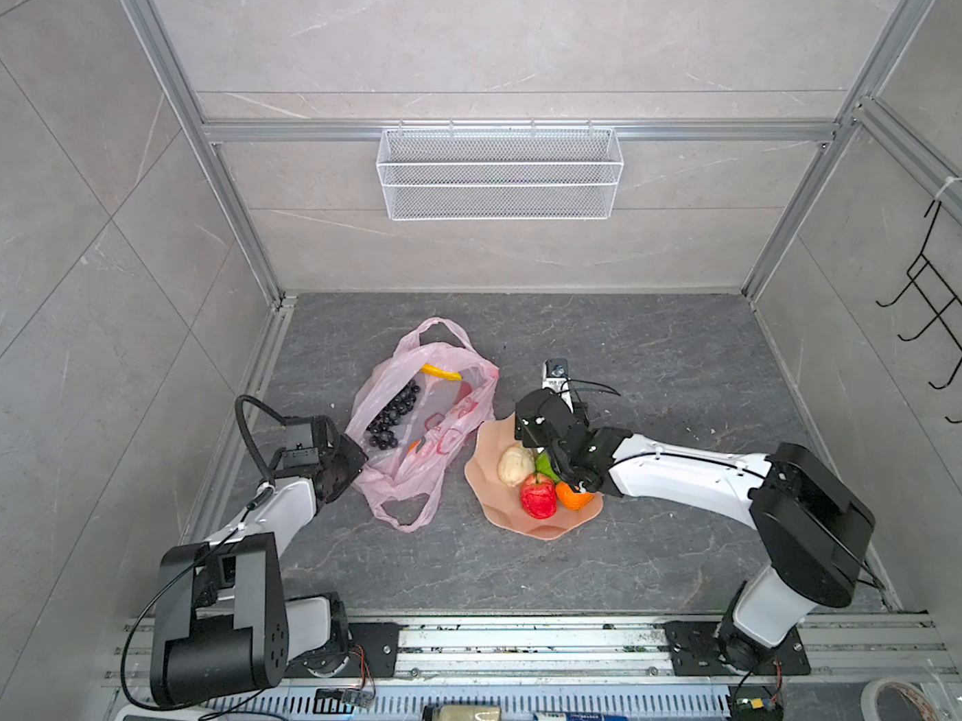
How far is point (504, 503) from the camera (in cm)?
87.1
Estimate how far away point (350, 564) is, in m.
0.832
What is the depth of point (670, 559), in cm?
83.9
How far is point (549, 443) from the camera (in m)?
0.671
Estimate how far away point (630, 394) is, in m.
1.046
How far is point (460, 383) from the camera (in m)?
1.057
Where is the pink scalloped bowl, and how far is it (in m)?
(501, 501), 0.874 m
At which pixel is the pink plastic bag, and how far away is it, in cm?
(423, 401), 103.6 cm
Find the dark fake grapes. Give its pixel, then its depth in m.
(382, 430), 0.961 m
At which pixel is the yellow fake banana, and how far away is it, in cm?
(456, 375), 104.8 cm
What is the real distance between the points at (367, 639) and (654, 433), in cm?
62.4
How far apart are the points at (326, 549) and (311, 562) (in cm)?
2.9
